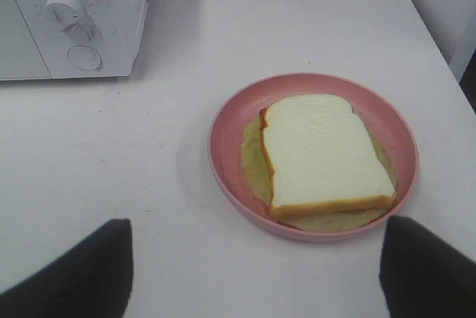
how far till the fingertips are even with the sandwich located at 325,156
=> 25.3 cm
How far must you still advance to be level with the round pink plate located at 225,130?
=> 32.3 cm
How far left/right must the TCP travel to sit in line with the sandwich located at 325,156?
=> Right 6.7 cm
